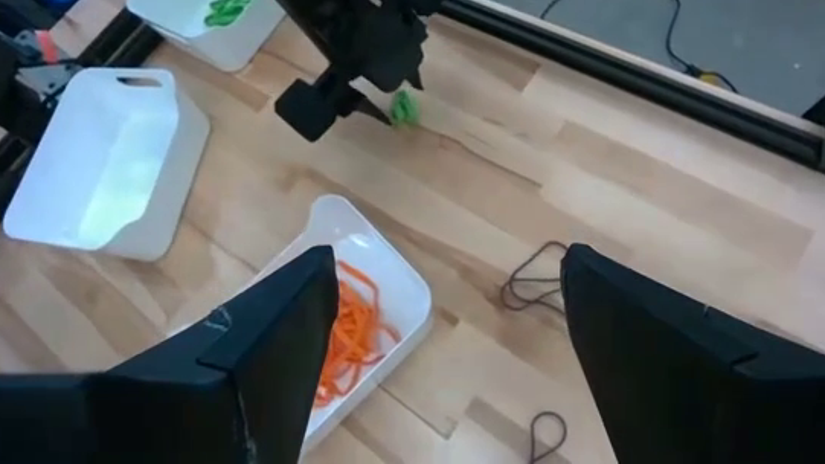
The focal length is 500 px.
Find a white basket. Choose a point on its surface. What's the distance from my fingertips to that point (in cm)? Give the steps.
Where the fingertips would meet: pixel (459, 272), depth ≈ 10.9 cm
White basket: pixel (99, 197), depth ≈ 56.8 cm
Forward = object depth - fingertip depth = 56.8 - 10.9 = 45.9 cm
Right of the fingertips ≈ -36.9 cm
Down from the fingertips ≈ -0.7 cm
Total distance = √(forward² + right² + down²) = √(45.9² + (-36.9)² + (-0.7)²) = 58.9 cm
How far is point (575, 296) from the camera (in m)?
0.098
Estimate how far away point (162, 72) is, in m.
0.520
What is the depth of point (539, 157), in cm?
47.9
